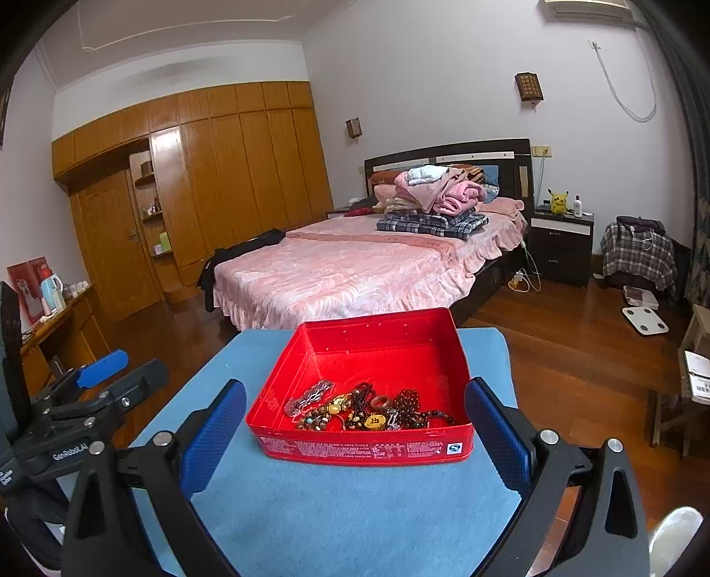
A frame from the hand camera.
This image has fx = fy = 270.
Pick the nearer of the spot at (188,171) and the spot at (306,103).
the spot at (188,171)
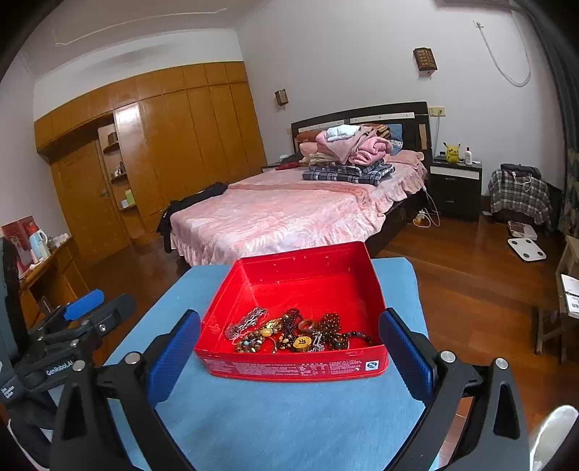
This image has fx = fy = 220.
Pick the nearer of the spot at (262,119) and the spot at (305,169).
the spot at (305,169)
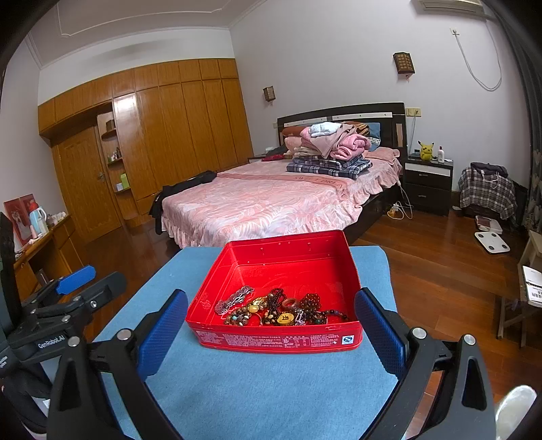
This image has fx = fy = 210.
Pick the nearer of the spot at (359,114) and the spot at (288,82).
the spot at (359,114)
